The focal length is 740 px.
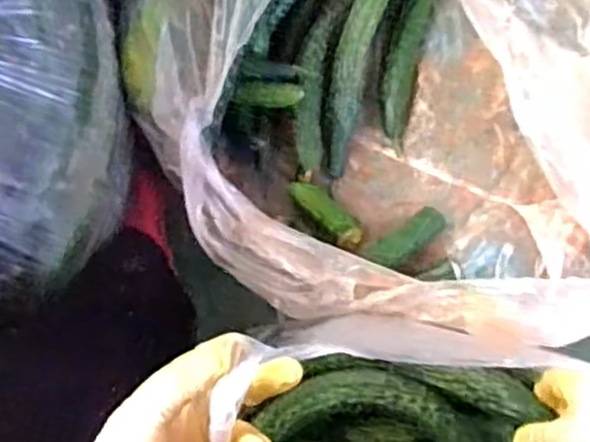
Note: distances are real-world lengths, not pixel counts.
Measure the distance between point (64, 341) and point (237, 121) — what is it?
31.5 centimetres

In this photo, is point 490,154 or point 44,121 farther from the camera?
point 490,154

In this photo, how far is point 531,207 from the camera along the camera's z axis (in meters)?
0.77

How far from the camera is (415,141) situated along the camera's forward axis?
0.80 meters

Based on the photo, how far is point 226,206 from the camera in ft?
2.22

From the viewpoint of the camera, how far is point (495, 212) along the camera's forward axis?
2.552ft

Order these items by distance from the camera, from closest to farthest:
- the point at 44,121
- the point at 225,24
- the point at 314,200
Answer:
the point at 44,121 < the point at 225,24 < the point at 314,200

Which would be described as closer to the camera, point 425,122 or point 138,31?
point 138,31

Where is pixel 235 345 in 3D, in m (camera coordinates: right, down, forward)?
(-0.036, 0.076, 0.460)

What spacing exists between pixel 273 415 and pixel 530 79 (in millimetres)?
437

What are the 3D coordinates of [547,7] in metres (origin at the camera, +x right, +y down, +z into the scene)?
(0.282, -0.239, 0.800)

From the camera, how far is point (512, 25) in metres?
0.81

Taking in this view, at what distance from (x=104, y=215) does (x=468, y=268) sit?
370mm

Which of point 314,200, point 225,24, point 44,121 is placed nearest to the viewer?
point 44,121

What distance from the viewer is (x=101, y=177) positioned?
1.961 feet

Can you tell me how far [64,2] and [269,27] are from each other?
264 mm

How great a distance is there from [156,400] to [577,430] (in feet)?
1.02

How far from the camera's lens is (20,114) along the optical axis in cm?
53.5

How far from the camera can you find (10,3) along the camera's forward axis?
0.54 m

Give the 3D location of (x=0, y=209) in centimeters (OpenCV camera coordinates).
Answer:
(-20.8, -0.9, 53.1)

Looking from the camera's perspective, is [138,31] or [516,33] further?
[516,33]

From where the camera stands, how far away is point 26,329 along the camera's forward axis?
0.58 metres

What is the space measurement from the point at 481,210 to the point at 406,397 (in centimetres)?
25.7
